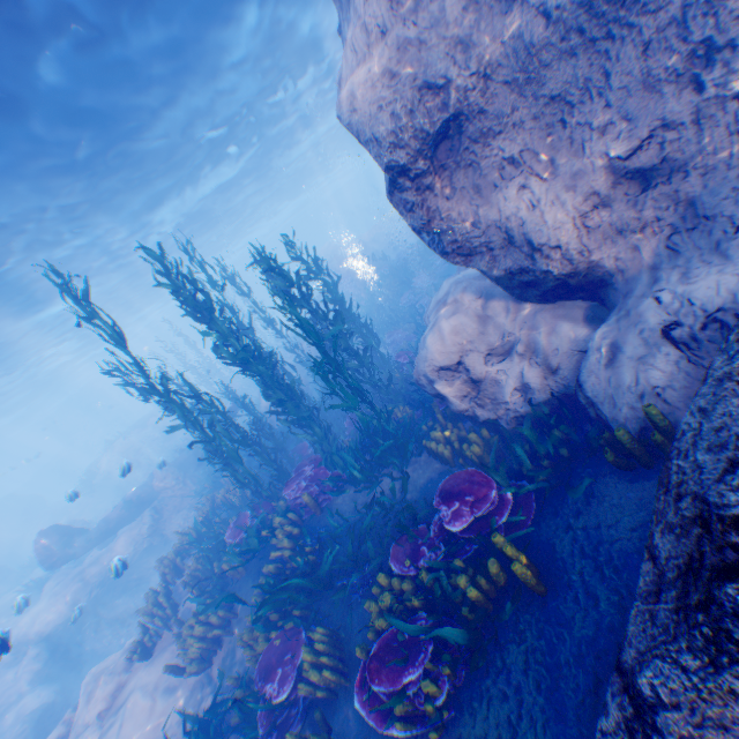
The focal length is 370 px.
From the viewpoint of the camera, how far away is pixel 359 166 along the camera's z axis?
225 feet

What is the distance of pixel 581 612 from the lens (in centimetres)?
386

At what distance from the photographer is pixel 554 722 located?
138 inches

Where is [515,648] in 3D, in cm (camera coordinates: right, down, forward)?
(165, 316, 418)

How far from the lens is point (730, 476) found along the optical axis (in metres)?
2.59

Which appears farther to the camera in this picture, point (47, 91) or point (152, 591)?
point (152, 591)

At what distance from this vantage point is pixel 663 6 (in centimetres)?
436

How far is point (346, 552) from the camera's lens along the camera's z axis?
7004 millimetres

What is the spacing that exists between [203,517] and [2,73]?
12954 mm

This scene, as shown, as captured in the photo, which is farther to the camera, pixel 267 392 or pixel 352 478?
pixel 267 392

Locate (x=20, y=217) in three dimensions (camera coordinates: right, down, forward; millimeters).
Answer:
(-12422, -5400, 13141)

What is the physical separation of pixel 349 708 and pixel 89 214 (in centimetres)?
2000

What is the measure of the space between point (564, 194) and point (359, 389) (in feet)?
18.5

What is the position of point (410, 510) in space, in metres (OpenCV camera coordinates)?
(0.72, 2.49, 6.49)

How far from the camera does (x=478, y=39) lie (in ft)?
17.8

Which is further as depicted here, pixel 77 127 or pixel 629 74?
pixel 77 127

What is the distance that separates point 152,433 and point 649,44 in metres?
40.8

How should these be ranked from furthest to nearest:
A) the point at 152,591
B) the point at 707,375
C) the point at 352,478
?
the point at 152,591
the point at 352,478
the point at 707,375

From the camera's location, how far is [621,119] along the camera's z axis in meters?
4.96

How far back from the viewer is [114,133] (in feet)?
41.7

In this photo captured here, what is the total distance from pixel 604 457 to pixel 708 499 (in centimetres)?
251

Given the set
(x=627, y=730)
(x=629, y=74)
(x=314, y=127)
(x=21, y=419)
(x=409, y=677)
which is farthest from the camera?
(x=21, y=419)

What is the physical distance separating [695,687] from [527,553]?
2564 mm
